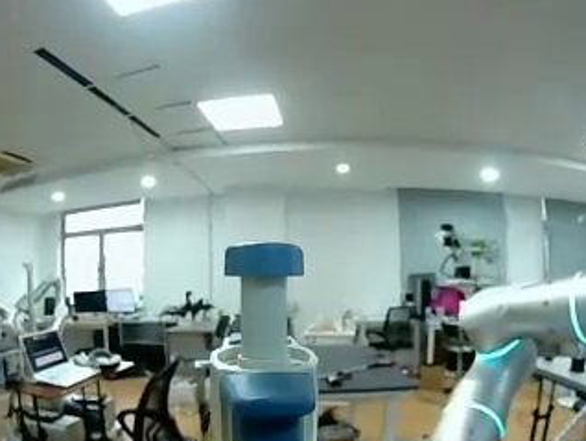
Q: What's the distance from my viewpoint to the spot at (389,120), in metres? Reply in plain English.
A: Looking through the camera, the spot at (389,120) is about 3.414 metres away.
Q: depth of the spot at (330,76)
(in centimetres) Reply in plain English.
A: The camera is separated from the spot at (330,76) by 264.3 centimetres.
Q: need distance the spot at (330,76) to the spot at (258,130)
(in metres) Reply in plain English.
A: Measured point to point, the spot at (330,76) and the spot at (258,130) are 1.147 metres apart.
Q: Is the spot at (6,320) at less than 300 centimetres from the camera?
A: Yes.
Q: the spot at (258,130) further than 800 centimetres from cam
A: No.
